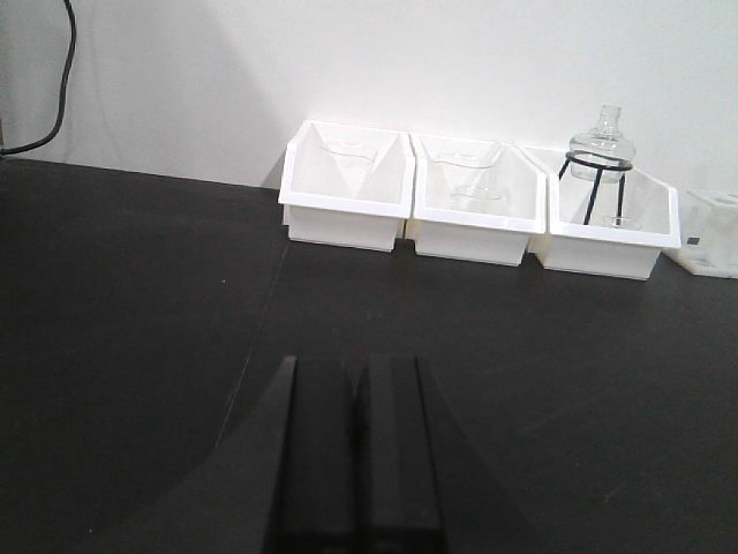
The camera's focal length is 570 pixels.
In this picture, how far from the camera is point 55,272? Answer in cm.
55.0 centimetres
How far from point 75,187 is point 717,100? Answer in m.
0.905 metres
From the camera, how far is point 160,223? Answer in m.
0.696 metres
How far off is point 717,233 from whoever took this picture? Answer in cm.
76.4 centimetres
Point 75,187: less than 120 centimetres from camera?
yes
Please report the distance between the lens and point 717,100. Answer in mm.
817 millimetres
